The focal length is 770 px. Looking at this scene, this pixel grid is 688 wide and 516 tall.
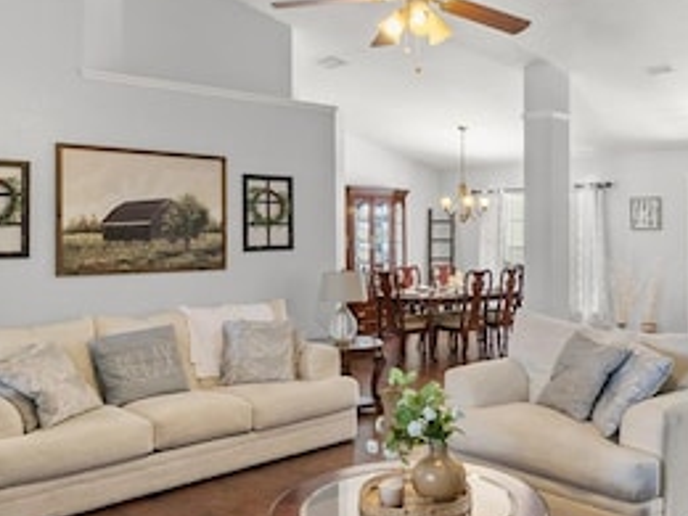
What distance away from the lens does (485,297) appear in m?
8.55

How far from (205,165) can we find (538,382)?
281 cm

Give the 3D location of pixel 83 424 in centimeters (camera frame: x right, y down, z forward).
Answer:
(-127, 83, 411)

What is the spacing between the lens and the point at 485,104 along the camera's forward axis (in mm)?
8389

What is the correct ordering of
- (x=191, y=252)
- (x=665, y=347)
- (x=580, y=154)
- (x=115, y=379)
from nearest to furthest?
(x=665, y=347) < (x=115, y=379) < (x=191, y=252) < (x=580, y=154)

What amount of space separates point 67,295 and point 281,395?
151 centimetres

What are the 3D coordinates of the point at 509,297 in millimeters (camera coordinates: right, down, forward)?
(1953, 451, 8756)

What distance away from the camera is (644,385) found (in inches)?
137

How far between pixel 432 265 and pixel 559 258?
497 cm

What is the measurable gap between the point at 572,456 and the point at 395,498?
41.4 inches

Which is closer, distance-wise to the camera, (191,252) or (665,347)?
(665,347)

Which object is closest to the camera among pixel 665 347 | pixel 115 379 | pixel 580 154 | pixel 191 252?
pixel 665 347

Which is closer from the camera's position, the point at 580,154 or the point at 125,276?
the point at 125,276

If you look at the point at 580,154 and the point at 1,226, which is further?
the point at 580,154

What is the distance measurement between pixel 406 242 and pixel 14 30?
24.4 feet

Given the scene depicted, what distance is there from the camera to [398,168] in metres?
11.3

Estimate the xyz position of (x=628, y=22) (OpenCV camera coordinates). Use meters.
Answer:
(2.13, -1.76, 5.44)

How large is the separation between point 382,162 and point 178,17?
549 centimetres

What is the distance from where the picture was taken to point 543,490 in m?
3.57

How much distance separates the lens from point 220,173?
569 centimetres

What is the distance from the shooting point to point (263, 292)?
5972mm

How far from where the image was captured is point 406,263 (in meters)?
11.6

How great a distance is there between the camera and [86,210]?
16.8 feet
